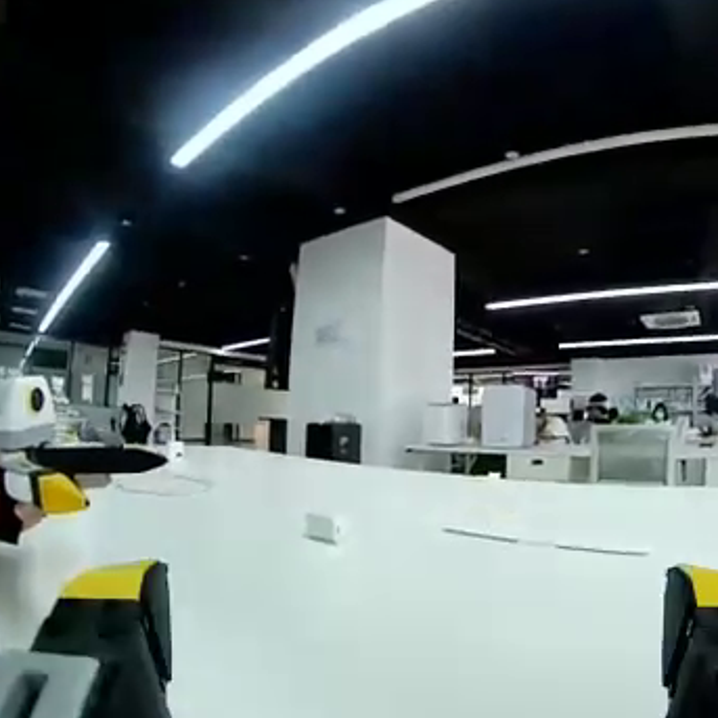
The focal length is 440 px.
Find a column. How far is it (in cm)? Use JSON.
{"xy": [375, 298], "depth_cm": 342.4}
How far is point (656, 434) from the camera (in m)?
1.935
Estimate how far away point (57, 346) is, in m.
5.013
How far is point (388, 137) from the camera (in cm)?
266.6
